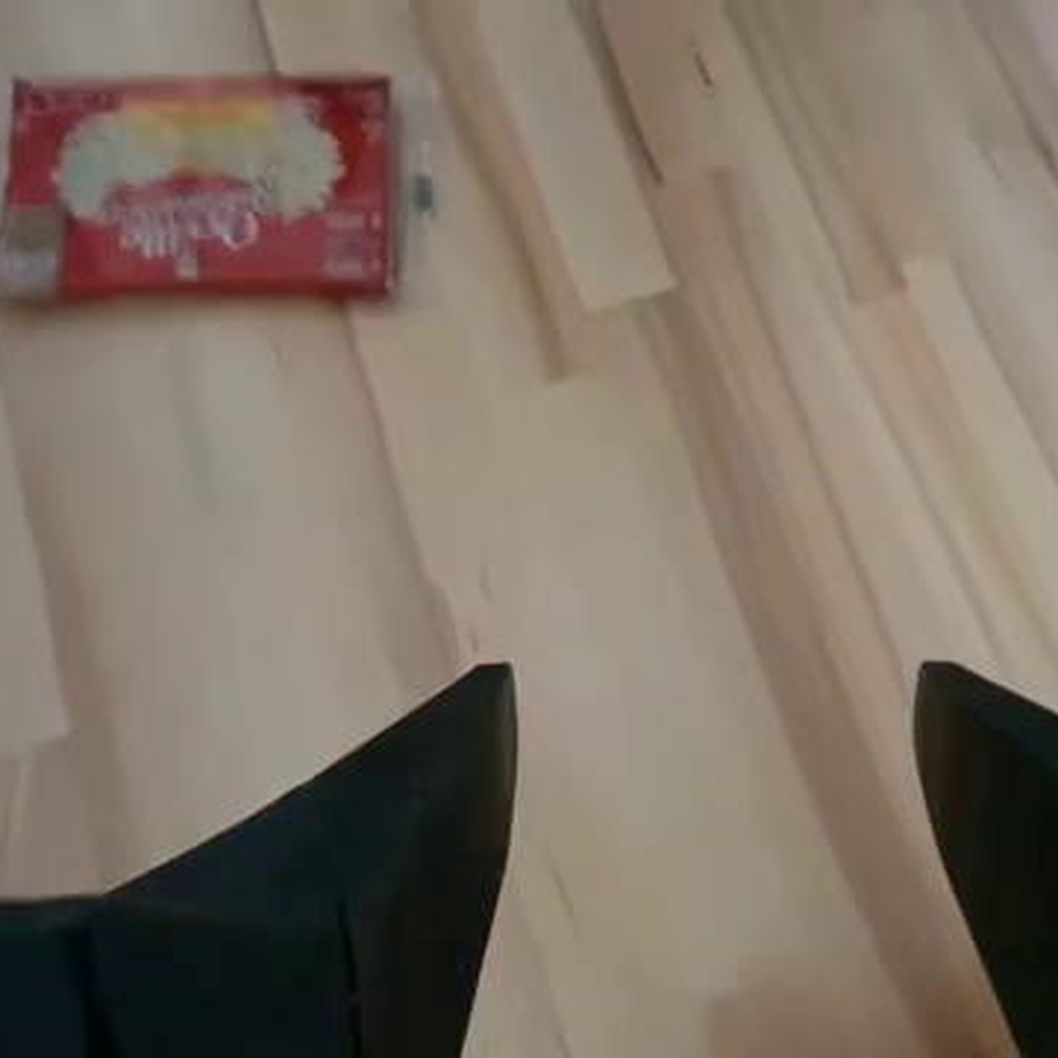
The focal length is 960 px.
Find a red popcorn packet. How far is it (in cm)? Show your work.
Position in the image: (195, 186)
Edges: (6, 190), (394, 187)
Size in the image = √((394 - 6)² + (190 - 187)²) = 388 px
Actual size ≈ 16.1 cm
Distance = focal length × actual size / size in the image = 960 × 16.1 / 388 = 39.8 cm
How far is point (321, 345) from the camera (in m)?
0.40
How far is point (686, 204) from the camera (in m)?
0.42
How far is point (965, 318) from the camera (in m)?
0.42
